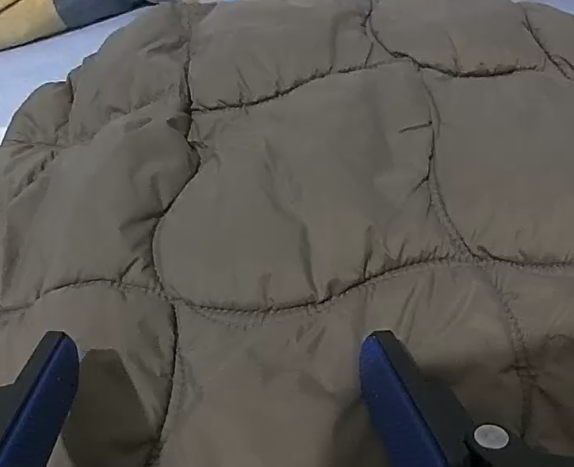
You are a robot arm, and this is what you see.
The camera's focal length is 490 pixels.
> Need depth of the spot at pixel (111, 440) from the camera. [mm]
114 mm
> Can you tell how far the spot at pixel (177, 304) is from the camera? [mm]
138 mm
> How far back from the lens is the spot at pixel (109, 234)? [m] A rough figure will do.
0.15 m
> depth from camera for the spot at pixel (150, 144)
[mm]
178 mm
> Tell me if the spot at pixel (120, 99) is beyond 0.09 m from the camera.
yes
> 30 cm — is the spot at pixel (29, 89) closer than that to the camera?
no
